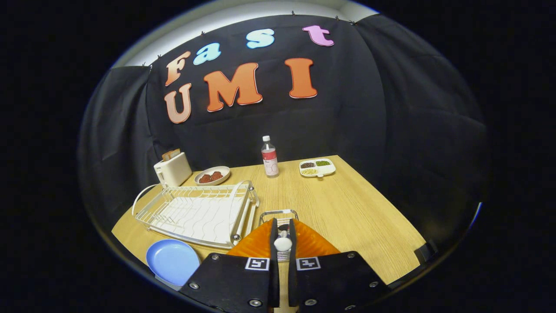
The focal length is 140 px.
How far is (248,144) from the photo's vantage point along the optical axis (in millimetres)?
777

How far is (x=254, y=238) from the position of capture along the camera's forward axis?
101 mm

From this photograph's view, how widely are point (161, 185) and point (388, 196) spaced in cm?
134.1

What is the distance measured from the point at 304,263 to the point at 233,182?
1.816 feet

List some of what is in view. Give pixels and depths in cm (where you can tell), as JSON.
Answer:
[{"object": "red label", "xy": [269, 156], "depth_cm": 52.5}, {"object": "white toaster", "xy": [173, 168], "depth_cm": 55.3}, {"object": "wooden table", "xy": [347, 204], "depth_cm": 34.6}, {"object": "white spoon", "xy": [282, 243], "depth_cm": 9.2}, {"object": "white dish rack", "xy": [195, 211], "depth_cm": 37.4}, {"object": "blue plate", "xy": [172, 260]}]

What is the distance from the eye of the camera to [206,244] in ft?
0.755

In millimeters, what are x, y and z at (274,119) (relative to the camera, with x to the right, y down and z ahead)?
(-42, -258, 711)

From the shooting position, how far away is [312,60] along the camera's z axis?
0.555 meters

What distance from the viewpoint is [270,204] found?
1.296ft

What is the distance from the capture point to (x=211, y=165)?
84.9 cm

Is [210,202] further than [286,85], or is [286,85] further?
[286,85]

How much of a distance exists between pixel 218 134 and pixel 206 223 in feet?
1.994

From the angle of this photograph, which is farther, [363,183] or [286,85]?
[286,85]

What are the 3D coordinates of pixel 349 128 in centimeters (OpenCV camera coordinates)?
(36.6, -20.8, 69.1)

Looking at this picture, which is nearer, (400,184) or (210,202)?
(210,202)

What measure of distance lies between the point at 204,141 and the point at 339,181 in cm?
78.7

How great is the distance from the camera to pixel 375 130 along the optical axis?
2.103ft

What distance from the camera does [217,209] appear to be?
38.1 cm
